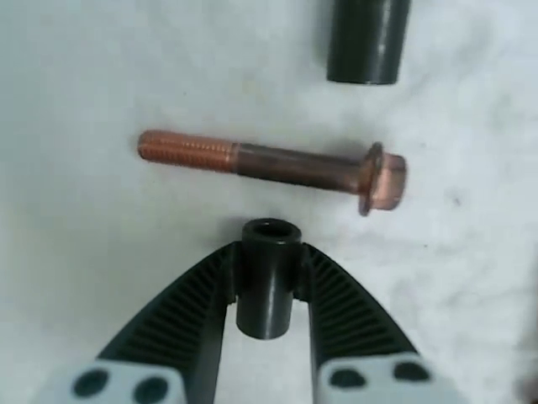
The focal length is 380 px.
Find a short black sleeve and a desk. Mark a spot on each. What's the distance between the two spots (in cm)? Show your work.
Short black sleeve: pixel (267, 296), depth ≈ 12.5 cm
Desk: pixel (76, 68), depth ≈ 12.4 cm
Offset in the image plane ≈ 9.7 cm
Depth offset = 12.5 − 12.4 = 0.1 cm
Total distance = √(offset in the image plane² + depth offset²) = √(9.7² + 0.1²) = 9.7 cm
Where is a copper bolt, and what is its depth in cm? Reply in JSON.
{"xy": [269, 162], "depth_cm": 12.4}
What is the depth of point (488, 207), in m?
0.130
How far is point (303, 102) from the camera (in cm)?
12.3
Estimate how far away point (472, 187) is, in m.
0.128
